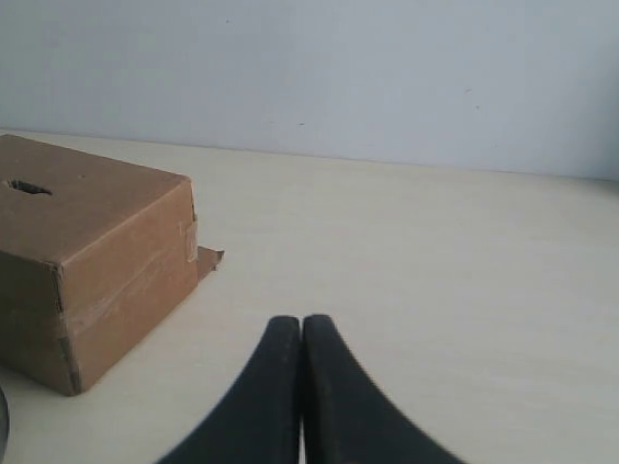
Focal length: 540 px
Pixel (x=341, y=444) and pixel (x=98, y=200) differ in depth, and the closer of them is pixel (x=341, y=444).
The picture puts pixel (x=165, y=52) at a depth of 649 mm.
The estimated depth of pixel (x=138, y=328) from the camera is 400 mm.
